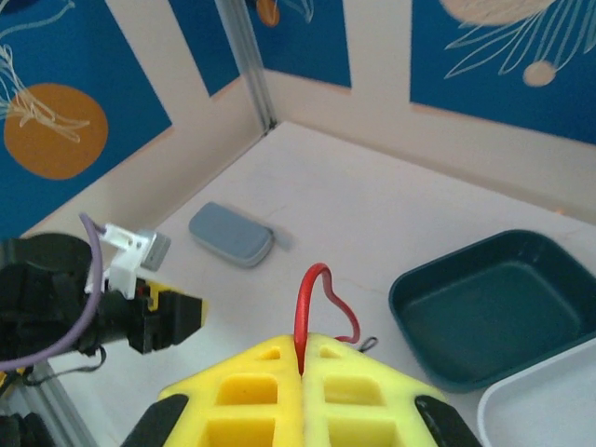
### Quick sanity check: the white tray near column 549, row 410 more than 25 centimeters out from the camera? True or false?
true

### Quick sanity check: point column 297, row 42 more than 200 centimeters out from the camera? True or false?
false

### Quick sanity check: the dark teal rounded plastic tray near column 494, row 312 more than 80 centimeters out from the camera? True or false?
false

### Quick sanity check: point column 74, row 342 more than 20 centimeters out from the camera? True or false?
true

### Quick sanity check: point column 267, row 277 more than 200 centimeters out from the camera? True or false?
false

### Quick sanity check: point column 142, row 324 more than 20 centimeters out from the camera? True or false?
true

